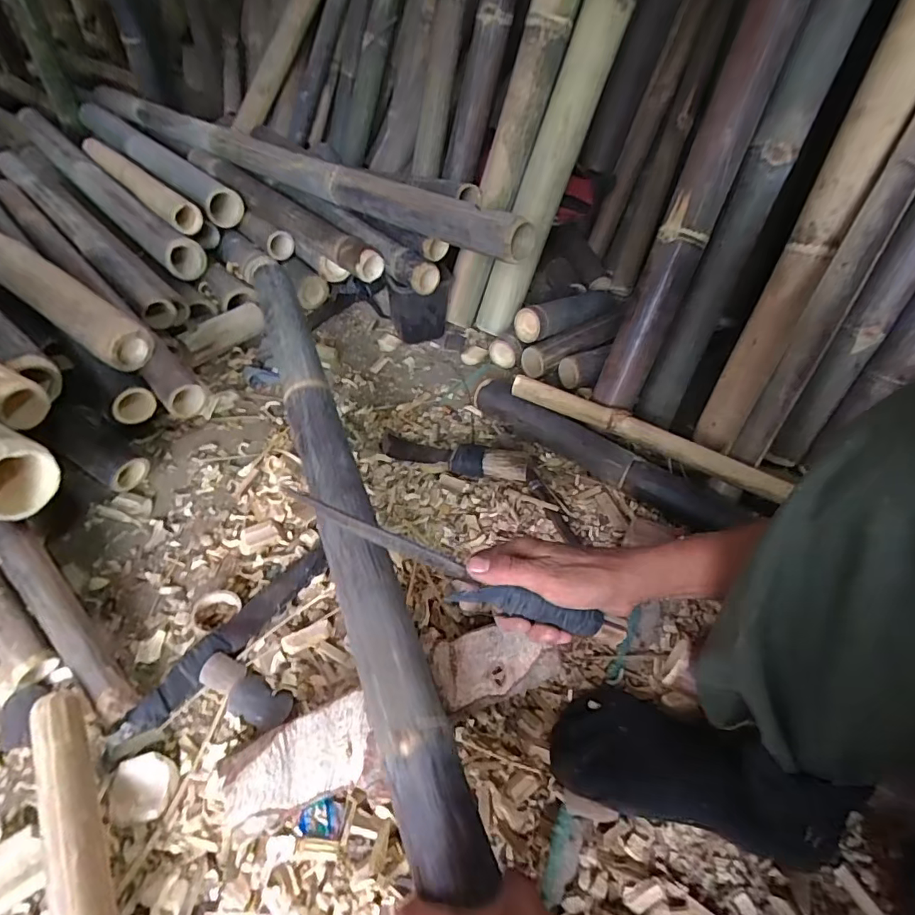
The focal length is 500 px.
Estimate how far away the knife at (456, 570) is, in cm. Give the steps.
Edges: (282, 490), (625, 629)
Physical span across the view ~ 30.1 cm
Span in the image = sqrt((625 - 282)**2 + (629 - 490)**2) = 370 px
Depth = focal length * physical span / span in the image = 500 * 30.1 / 370 = 40.7 cm
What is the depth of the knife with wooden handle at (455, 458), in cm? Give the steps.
Edges: (382, 449), (529, 469)
Physical span across the view ~ 22.1 cm
Span in the image = sqrt((529 - 382)**2 + (469 - 449)**2) = 148 px
Depth = focal length * physical span / span in the image = 500 * 22.1 / 148 = 74.7 cm
